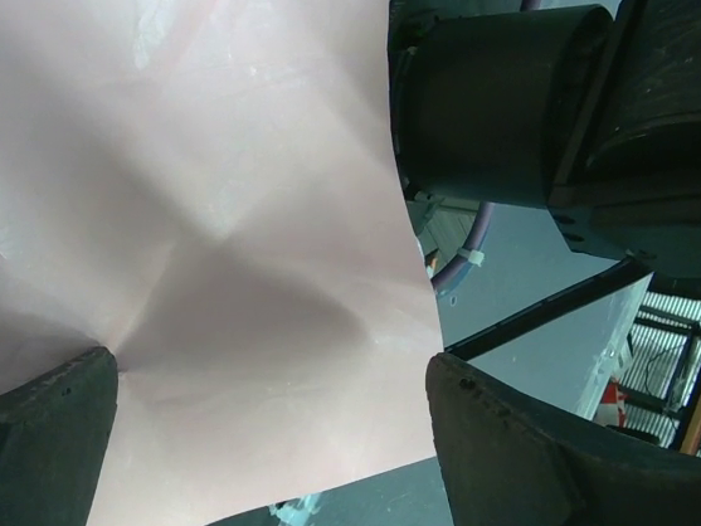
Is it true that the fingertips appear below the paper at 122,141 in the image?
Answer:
Yes.
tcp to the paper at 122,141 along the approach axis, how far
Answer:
3.2 centimeters.
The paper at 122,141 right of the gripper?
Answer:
No.
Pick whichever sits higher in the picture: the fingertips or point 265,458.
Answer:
The fingertips.
